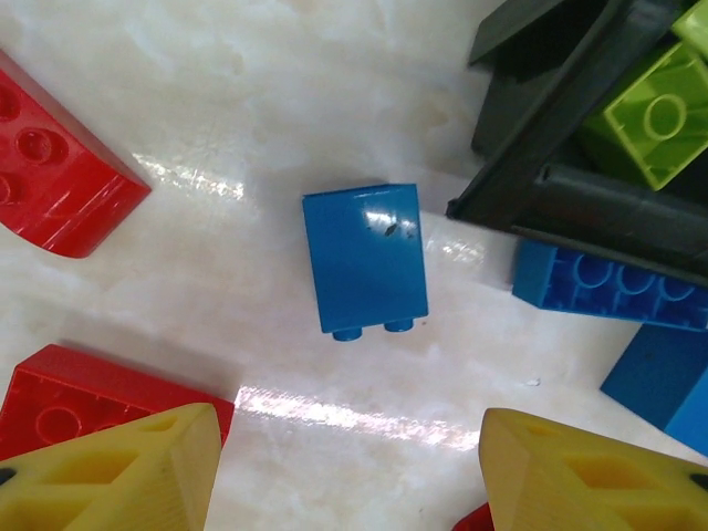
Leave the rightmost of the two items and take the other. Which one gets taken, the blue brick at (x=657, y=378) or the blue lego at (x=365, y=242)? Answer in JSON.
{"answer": "the blue lego"}
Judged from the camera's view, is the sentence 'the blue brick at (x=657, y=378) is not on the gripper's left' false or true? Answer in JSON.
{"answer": "true"}
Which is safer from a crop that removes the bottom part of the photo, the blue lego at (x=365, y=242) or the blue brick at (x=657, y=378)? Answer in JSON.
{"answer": "the blue lego"}
